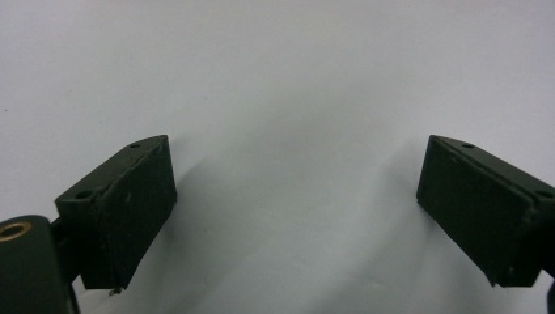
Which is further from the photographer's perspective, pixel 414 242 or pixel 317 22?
pixel 317 22

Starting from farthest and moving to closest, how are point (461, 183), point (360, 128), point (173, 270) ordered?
point (360, 128) → point (173, 270) → point (461, 183)

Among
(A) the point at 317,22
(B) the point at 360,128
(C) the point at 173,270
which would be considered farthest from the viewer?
(A) the point at 317,22

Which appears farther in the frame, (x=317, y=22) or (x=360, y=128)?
(x=317, y=22)

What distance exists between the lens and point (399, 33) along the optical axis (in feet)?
0.434

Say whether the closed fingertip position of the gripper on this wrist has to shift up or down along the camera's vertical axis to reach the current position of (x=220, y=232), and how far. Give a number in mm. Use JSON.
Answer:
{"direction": "down", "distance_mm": 23}

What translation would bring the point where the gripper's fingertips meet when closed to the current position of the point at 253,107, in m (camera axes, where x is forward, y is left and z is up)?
(0.004, 0.020, 0.022)

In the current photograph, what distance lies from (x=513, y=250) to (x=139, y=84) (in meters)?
0.133

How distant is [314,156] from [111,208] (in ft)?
0.229

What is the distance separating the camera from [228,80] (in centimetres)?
12.0

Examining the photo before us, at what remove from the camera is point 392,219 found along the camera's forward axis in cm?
9.9

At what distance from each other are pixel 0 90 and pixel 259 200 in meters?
0.117

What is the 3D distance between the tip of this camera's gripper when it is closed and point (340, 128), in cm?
2.0

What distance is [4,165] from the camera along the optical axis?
0.104 metres

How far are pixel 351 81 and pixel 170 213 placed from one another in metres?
0.089

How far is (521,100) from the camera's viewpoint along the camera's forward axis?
11.9 cm

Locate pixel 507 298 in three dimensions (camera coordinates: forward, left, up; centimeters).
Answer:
(8.7, -7.1, -4.4)

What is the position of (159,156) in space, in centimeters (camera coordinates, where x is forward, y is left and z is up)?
(7.9, 3.3, 0.0)

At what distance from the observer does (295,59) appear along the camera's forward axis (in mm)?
125

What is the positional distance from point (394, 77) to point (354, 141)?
37mm

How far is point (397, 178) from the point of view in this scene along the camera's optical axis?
10.5 centimetres

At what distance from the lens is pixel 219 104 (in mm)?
116

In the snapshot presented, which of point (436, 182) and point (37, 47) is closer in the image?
point (436, 182)

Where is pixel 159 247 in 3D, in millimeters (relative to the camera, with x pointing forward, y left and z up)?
(94, 40, -30)

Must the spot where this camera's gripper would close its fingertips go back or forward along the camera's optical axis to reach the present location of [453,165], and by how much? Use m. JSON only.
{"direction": "back", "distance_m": 0.037}

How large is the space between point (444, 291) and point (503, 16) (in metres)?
0.134

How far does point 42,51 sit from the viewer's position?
0.409 feet
